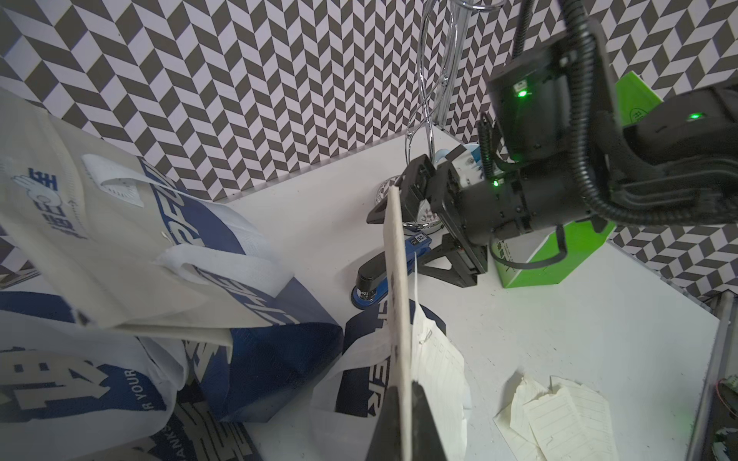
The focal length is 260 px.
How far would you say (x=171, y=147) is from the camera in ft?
1.283

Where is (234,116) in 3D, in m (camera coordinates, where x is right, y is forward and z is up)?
(-0.258, 0.421, 0.202)

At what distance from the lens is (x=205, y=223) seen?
232 mm

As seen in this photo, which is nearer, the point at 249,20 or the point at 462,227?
the point at 462,227

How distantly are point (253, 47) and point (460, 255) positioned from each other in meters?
0.416

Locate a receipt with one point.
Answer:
(437, 359)

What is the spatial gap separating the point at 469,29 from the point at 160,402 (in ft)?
2.658

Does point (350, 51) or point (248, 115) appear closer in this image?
point (248, 115)

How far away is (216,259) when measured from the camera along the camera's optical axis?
0.171 meters

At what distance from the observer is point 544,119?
0.182 metres

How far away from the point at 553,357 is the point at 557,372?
1.9 cm

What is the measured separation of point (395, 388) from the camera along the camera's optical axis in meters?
0.082

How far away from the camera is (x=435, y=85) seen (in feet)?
2.175

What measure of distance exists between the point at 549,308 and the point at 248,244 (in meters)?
0.440

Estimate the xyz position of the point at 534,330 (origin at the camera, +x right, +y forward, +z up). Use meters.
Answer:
(0.214, 0.388, -0.116)

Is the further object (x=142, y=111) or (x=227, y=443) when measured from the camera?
(x=142, y=111)

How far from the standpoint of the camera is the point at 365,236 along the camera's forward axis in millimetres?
465

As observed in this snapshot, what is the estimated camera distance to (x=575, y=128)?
6.52 inches
